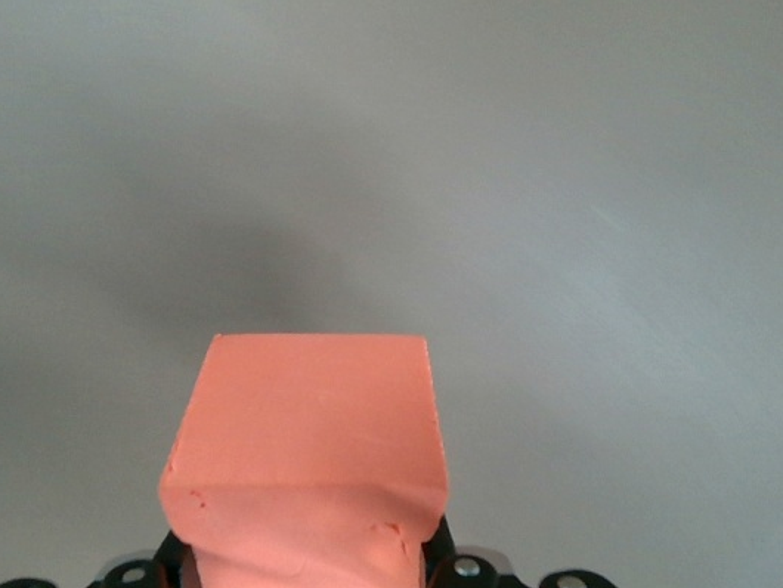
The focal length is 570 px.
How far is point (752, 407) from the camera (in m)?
0.298
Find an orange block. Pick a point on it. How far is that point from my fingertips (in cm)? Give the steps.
Where the fingertips would meet: pixel (314, 516), depth ≈ 16.4 cm
Orange block: pixel (305, 486), depth ≈ 12.8 cm
Ahead = object depth - fingertip depth = 12.8 - 16.4 = -3.6 cm
Right of the fingertips ≈ 0.0 cm
Down from the fingertips ≈ -2.0 cm
Distance = sqrt(ahead^2 + right^2 + down^2) = sqrt((-3.6)^2 + 0.0^2 + (-2.0)^2) = 4.1 cm
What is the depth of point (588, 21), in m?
0.275
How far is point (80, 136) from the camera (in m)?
0.304
